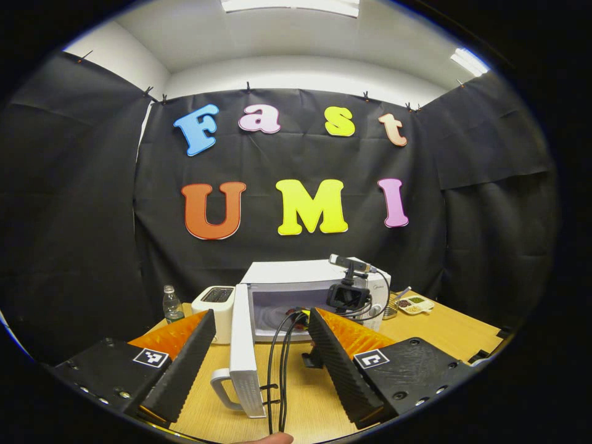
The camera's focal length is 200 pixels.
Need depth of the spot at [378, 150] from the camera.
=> 100.0 cm
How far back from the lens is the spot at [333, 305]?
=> 30.6 cm
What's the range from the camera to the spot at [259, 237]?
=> 89.0 cm
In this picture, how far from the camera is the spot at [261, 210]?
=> 90.4 cm
